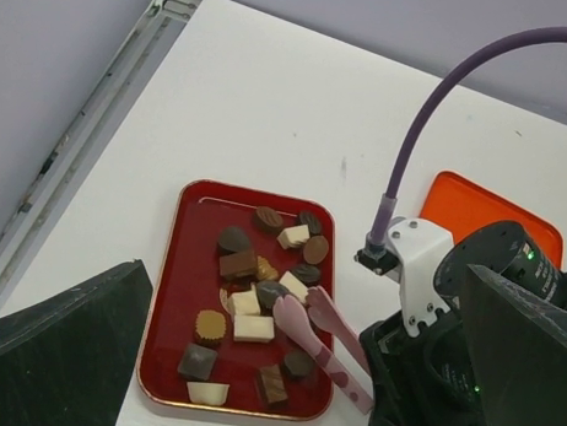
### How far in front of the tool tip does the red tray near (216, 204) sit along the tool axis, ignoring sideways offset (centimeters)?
Something like 28.6 cm.

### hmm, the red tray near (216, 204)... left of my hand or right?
Going by the photo, left.

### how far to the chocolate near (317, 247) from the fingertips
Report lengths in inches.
The fingertips are 16.1 in from the chocolate near (317, 247).

